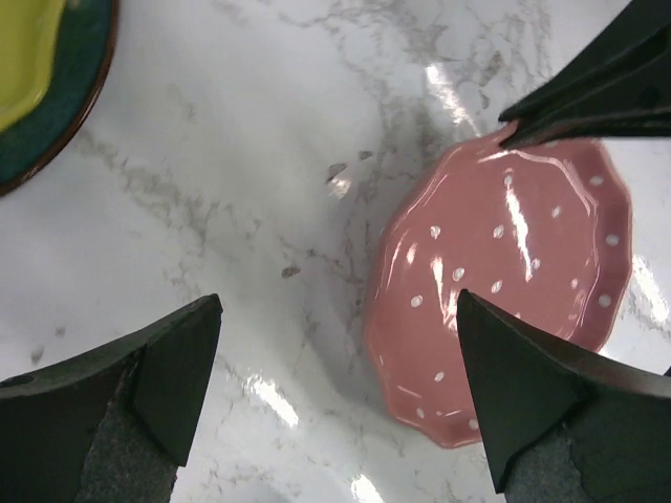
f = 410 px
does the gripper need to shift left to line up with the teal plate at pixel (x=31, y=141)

yes

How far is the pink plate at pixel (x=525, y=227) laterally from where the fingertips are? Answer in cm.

right: 11.1 cm

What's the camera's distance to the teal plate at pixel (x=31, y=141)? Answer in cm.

16.2 cm

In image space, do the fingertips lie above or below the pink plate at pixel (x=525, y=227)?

below

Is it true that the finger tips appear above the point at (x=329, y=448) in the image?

yes

